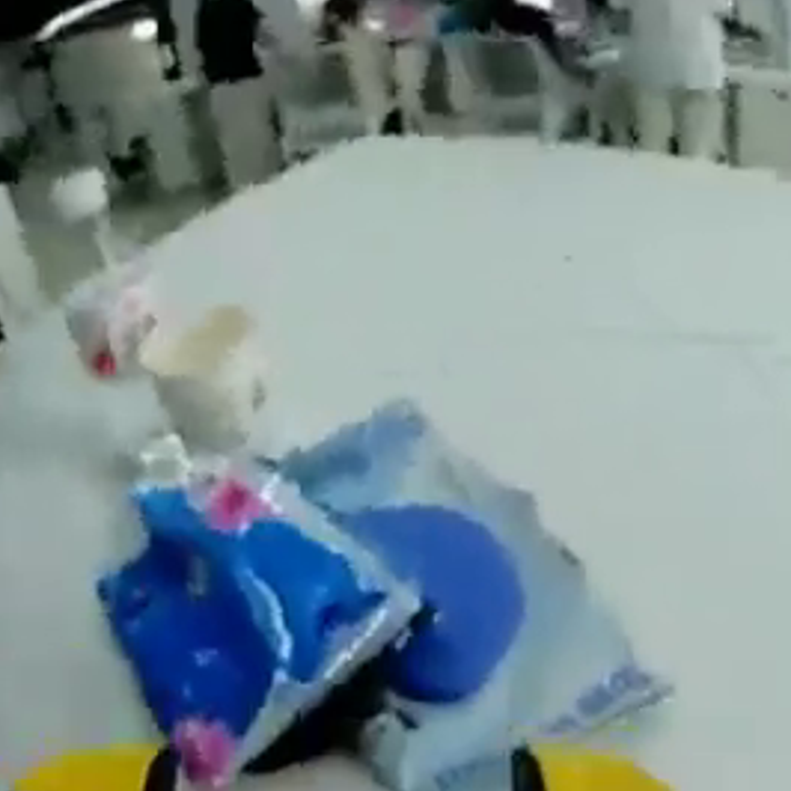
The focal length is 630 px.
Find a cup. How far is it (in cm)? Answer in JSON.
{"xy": [203, 370], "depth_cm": 31.3}
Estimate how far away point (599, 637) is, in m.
0.229
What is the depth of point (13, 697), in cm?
26.8
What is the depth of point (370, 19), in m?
2.396
